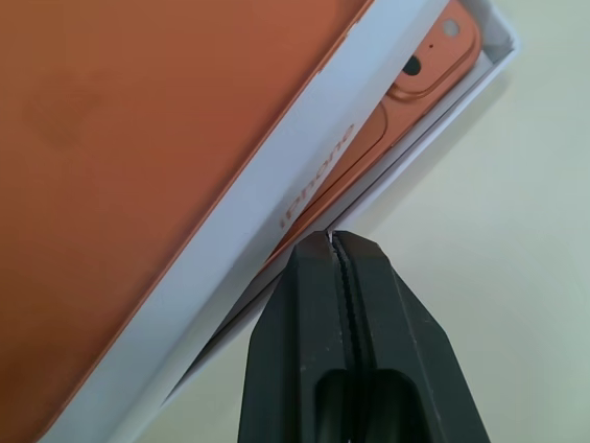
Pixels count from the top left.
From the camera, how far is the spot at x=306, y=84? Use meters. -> 0.084
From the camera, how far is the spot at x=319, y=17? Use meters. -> 0.091
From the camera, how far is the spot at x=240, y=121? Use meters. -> 0.087
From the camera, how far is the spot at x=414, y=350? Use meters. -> 0.061
